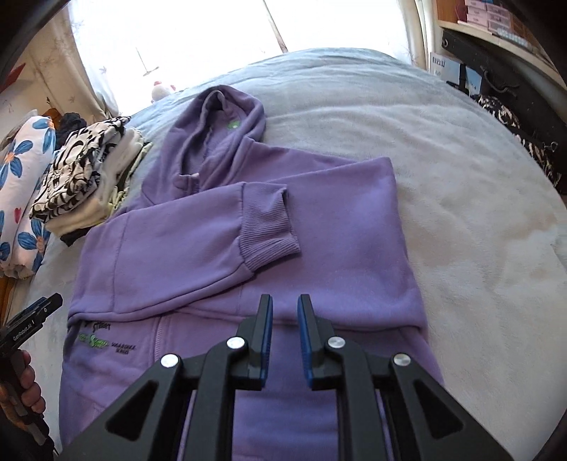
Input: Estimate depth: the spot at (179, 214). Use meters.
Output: 0.243 m.
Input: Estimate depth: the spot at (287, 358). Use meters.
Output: 0.149 m.
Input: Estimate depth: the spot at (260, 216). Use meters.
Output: 0.203 m.
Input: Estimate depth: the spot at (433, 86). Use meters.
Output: 0.361 m.
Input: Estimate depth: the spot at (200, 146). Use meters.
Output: 0.342 m.
